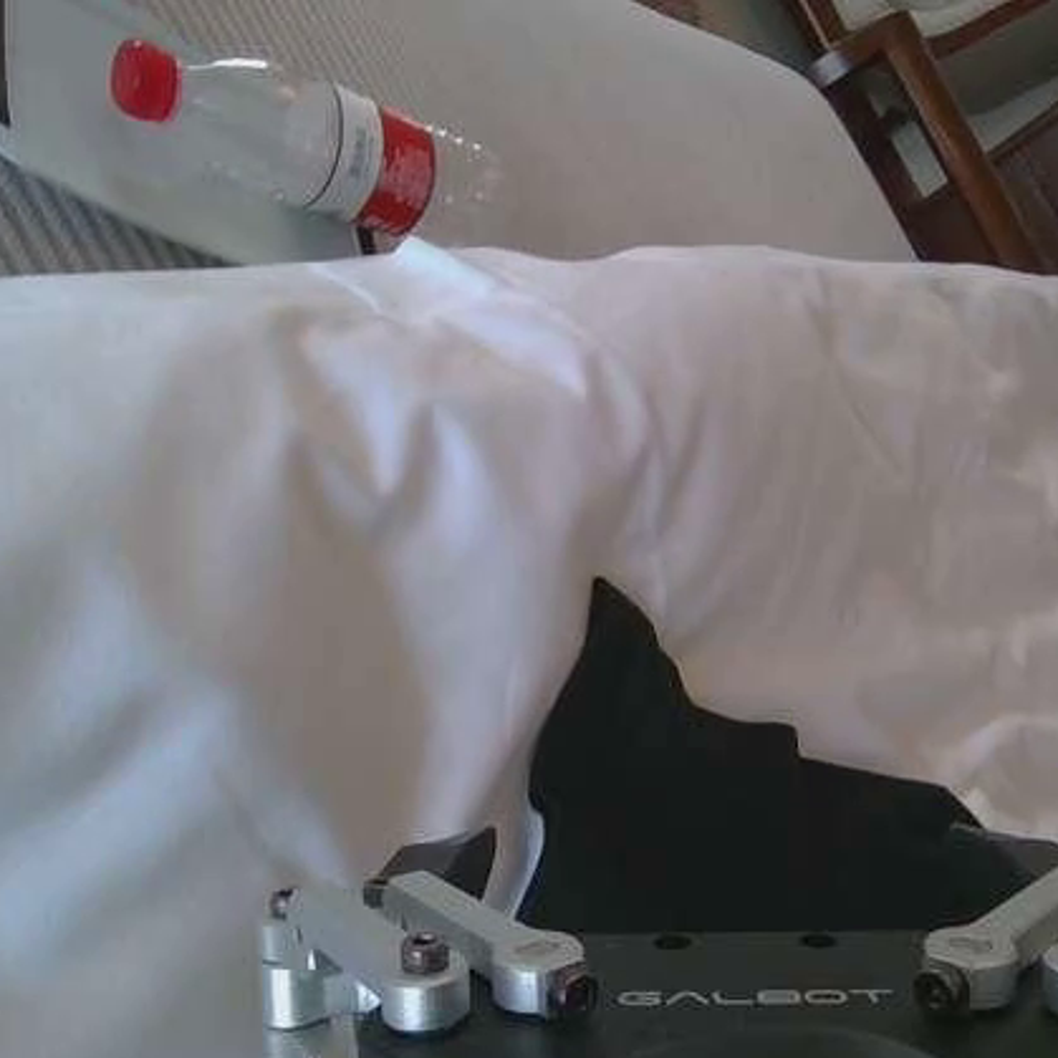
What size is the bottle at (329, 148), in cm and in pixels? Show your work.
Physical span ~ 20.5 cm
Endpoints: (113, 89), (500, 196)
Span in the image = sqrt((500 - 113)**2 + (196 - 89)**2) = 402 px
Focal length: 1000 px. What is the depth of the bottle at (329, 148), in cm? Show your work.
Depth = focal length * physical span / span in the image = 1000 * 20.5 / 402 = 51.0 cm
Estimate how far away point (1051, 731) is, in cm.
58.5
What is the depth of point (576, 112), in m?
0.843
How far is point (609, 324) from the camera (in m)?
0.324
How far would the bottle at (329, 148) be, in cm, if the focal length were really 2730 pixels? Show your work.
Depth = focal length * physical span / span in the image = 2730 * 20.5 / 402 = 139.2 cm
